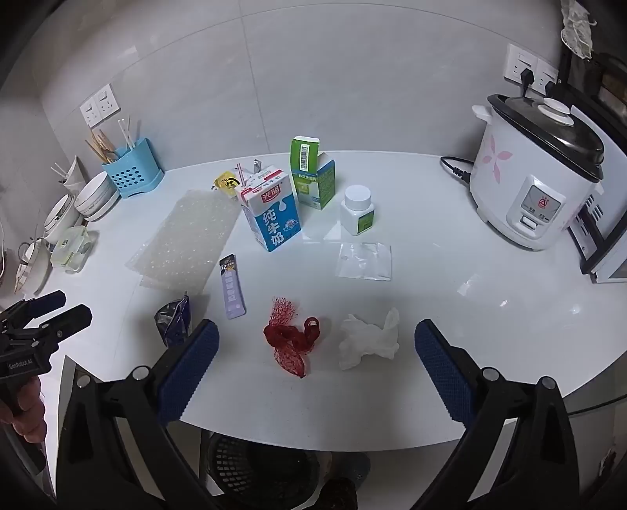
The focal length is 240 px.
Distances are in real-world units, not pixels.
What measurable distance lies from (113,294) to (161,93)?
0.442 meters

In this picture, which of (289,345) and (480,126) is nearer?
(289,345)

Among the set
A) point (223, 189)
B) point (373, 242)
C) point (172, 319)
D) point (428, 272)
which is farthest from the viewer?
point (223, 189)

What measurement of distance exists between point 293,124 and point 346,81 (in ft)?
0.480

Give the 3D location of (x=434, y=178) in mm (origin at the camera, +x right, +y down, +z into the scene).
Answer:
(233, -156, 434)

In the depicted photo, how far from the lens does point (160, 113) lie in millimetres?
408

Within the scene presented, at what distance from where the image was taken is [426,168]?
454mm

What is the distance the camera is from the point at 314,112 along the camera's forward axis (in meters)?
0.431

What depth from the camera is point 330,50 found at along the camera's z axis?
0.317 m

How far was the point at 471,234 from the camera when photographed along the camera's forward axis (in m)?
0.348

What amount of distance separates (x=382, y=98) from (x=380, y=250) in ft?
1.003

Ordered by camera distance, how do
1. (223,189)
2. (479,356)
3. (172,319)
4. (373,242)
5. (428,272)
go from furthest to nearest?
(223,189)
(373,242)
(428,272)
(172,319)
(479,356)

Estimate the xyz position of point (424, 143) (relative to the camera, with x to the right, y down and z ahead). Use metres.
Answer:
(0.234, -0.249, 0.461)

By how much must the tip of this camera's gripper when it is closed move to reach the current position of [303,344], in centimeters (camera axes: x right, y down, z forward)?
(-1.9, 6.0, 12.2)

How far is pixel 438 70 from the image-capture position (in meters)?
0.313

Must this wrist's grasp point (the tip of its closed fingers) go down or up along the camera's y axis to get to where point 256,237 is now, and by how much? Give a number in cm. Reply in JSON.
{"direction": "up", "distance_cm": 6.5}

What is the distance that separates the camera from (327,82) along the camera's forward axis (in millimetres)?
372

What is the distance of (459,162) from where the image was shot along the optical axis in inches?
18.38

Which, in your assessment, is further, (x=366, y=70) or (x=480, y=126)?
(x=480, y=126)

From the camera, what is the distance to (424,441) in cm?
19.2

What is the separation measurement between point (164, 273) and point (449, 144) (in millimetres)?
635

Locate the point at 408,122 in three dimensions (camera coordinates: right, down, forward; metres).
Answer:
(0.186, -0.277, 0.426)

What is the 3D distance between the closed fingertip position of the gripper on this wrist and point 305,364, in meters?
0.161

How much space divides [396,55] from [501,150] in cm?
24.8

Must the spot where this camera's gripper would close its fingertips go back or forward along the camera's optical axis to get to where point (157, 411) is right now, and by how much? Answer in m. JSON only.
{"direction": "back", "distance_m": 0.079}

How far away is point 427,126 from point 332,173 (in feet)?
0.843
